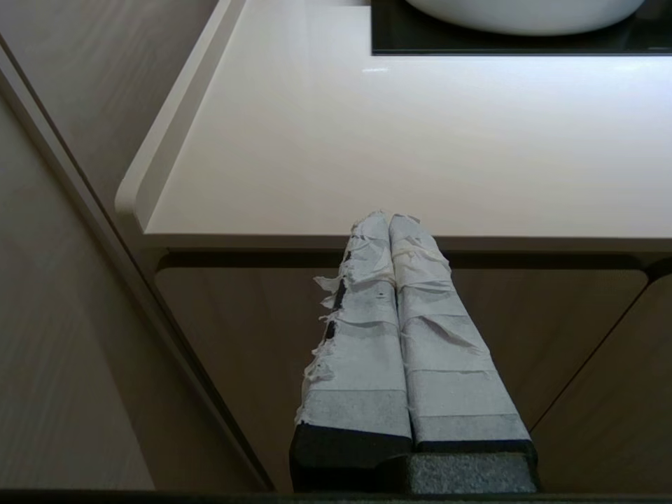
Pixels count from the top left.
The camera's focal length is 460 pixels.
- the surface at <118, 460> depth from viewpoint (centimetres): 47.5
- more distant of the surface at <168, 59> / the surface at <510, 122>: surface at <168, 59>
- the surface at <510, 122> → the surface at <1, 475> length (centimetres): 52.7
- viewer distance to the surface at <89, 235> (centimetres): 43.3
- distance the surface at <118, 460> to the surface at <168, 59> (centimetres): 46.1
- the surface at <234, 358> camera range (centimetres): 50.0
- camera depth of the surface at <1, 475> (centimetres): 33.5
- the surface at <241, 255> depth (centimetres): 40.3
